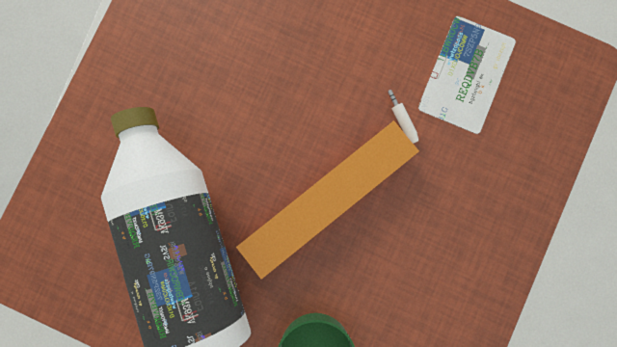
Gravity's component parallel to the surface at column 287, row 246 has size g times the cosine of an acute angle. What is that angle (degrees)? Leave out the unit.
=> 90
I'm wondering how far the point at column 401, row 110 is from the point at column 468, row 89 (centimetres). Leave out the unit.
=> 6.1
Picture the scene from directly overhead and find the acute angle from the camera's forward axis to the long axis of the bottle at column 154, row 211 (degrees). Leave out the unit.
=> 19
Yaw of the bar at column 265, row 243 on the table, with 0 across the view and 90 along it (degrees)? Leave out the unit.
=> 39
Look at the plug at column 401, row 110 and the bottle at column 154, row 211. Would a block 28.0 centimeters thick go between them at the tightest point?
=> No
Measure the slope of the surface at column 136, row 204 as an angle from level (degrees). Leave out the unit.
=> 3
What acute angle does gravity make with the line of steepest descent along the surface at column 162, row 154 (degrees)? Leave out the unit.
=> 36
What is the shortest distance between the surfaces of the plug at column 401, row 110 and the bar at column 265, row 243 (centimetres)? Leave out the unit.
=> 0.4
